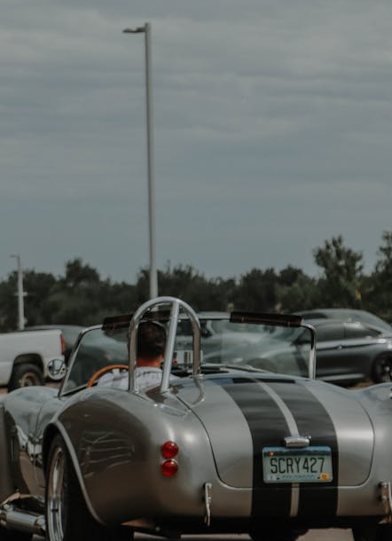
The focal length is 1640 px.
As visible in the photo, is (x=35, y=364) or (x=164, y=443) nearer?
(x=164, y=443)

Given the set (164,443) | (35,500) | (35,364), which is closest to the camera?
(164,443)

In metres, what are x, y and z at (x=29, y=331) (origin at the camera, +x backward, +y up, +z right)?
(-34.56, -1.28, -3.52)

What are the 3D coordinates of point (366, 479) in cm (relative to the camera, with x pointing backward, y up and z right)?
(-822, -105, 86)

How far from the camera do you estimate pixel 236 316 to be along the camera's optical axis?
31.2 feet

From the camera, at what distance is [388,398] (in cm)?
864

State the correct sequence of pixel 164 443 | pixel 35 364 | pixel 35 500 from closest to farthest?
1. pixel 164 443
2. pixel 35 500
3. pixel 35 364

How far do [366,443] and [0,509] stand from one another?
2.67 meters

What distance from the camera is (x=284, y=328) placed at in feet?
32.5

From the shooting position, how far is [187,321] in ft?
30.5

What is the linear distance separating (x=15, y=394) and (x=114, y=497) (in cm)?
224

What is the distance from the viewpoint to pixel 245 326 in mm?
9655

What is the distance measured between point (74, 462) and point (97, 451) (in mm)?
190

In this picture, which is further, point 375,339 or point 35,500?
point 375,339

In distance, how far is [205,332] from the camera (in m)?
9.54

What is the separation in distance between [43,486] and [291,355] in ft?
5.58

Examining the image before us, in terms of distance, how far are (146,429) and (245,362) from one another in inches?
64.9

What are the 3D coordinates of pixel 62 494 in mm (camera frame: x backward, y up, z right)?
(-8671, -1191, -710)

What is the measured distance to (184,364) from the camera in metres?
9.21

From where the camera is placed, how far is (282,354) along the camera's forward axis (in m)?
9.84

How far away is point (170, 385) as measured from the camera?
870 cm

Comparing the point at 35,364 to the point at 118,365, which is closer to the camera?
the point at 118,365

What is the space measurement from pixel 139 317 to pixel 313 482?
1.54 m
